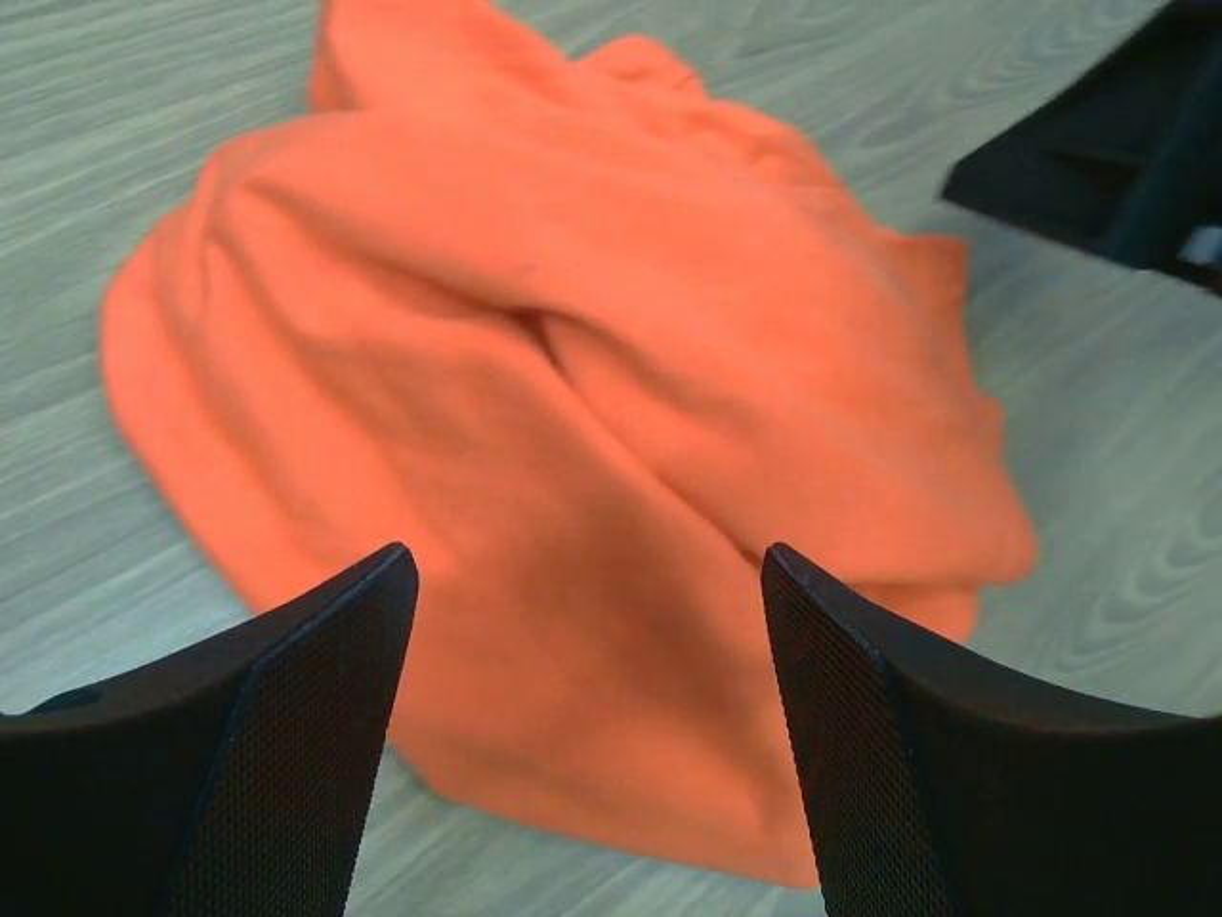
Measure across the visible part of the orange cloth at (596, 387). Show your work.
Actual span ≈ 20.9 cm
Edges: (409, 660), (779, 122)
Span in the image = √((779 - 409)² + (660 - 122)²) = 653 px
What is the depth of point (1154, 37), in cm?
19.3
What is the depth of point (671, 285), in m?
0.190
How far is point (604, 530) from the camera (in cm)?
19.6
